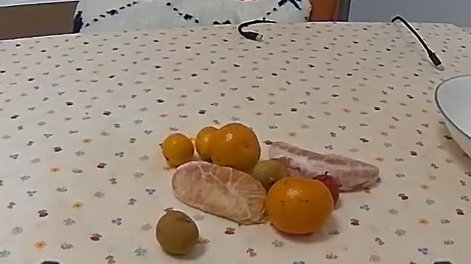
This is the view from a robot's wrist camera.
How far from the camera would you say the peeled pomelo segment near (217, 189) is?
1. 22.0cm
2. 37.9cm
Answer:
2
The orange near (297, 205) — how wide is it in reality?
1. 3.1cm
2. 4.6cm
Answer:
2
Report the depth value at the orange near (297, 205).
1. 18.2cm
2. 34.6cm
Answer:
2
